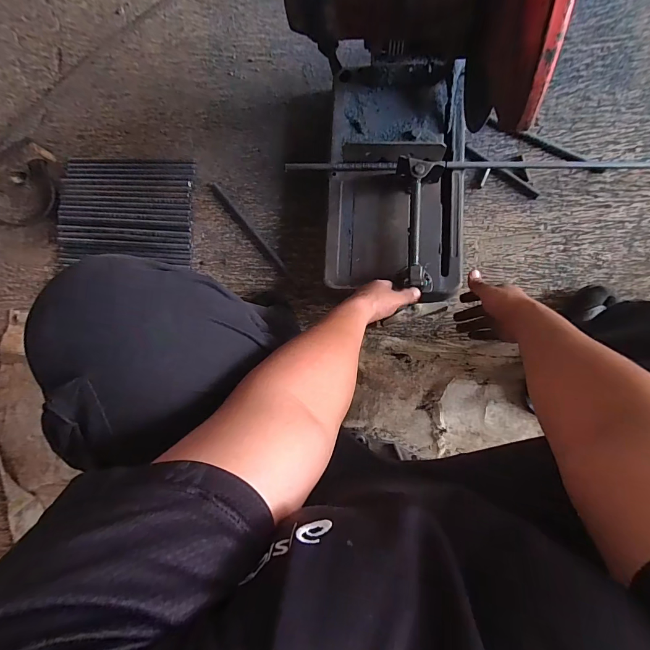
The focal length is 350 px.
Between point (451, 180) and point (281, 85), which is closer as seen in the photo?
point (451, 180)

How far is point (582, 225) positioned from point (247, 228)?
0.671m

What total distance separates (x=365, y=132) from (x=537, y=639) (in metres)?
0.719

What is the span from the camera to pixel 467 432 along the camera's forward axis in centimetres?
66.7

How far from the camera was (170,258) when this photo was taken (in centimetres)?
73.4

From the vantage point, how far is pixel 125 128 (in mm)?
779

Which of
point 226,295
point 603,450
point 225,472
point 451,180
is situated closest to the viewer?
point 225,472

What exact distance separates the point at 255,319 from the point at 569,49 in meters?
0.862

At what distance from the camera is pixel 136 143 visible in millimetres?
771

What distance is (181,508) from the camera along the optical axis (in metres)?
0.170

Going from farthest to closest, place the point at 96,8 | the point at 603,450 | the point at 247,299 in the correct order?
the point at 96,8 → the point at 247,299 → the point at 603,450

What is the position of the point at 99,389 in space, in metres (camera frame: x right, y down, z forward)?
(-0.173, 0.049, 0.268)

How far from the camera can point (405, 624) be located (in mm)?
138

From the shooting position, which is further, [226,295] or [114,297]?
[226,295]

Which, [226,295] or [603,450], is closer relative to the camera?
[603,450]

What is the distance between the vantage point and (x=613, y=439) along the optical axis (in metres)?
0.252

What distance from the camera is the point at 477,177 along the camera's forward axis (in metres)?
0.700

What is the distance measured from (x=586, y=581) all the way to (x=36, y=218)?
3.485 feet

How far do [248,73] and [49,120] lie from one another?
465mm

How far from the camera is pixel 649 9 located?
69.6 centimetres

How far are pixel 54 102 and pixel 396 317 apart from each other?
0.913 m

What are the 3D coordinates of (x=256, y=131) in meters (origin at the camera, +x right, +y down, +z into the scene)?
(-0.148, -0.417, 0.755)

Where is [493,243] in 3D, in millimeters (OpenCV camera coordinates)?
(336, -162, 698)
